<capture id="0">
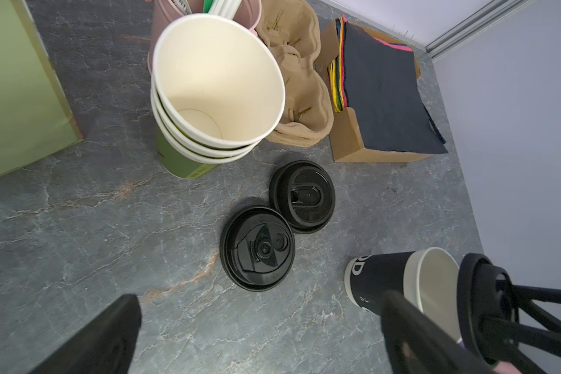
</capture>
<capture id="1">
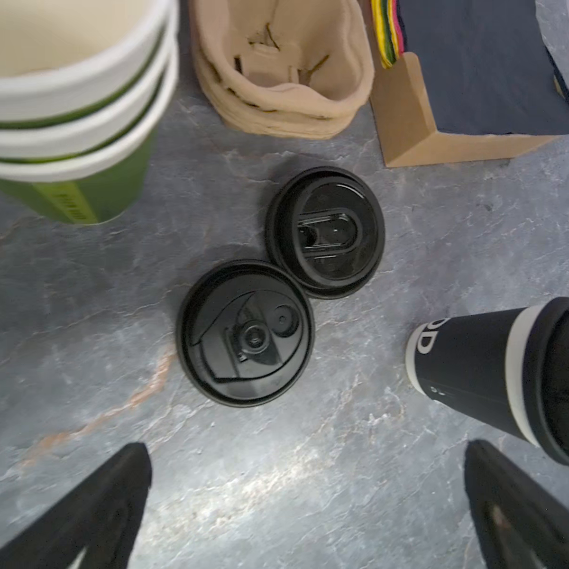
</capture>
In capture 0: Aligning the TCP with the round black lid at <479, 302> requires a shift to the right.
